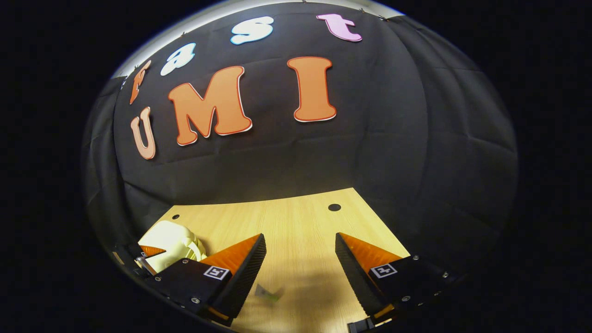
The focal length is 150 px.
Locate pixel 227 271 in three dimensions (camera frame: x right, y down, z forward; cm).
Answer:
(-4.5, 7.4, 6.7)

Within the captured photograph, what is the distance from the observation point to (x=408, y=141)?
1.596ft

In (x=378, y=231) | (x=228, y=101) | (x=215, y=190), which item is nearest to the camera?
(x=378, y=231)

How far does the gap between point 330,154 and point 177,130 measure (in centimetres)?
67.7

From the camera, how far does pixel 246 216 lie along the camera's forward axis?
58.1 centimetres

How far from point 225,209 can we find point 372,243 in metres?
0.65

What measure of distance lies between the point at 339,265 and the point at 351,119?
0.57m

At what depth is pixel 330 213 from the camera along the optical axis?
1.754ft

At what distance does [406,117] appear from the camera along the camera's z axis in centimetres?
45.0

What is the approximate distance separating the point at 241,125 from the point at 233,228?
0.46 meters

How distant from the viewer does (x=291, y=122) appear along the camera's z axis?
1.698 ft

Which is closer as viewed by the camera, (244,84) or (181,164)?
(244,84)

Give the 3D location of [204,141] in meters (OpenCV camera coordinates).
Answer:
(-0.376, -0.138, 0.508)

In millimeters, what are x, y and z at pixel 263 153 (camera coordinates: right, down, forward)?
(-130, -77, 569)

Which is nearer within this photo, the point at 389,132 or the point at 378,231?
the point at 378,231

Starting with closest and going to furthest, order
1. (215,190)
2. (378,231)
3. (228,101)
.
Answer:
1. (378,231)
2. (228,101)
3. (215,190)

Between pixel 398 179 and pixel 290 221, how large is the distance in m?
0.54

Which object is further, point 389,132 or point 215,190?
point 215,190

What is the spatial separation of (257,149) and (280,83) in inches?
11.80

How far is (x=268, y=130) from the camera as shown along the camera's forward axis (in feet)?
1.72

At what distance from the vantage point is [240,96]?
1.460 feet

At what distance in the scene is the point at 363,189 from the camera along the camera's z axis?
70.9 cm

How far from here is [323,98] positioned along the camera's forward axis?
0.48 metres
